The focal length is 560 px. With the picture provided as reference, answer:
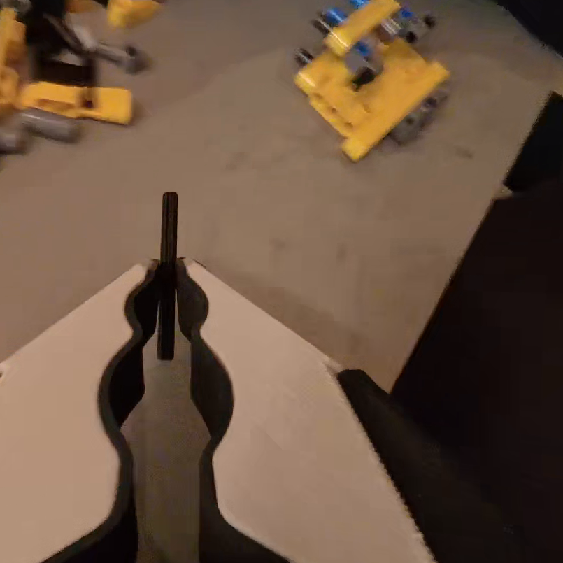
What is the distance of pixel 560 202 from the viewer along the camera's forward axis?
0.276 metres

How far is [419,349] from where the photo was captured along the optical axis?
23.2 cm

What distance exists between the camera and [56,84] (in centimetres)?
18.7

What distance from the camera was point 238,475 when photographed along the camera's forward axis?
76 millimetres

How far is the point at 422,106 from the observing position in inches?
9.46

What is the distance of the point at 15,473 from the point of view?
0.228 feet

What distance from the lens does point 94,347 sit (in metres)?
0.096

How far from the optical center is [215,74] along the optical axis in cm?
22.2
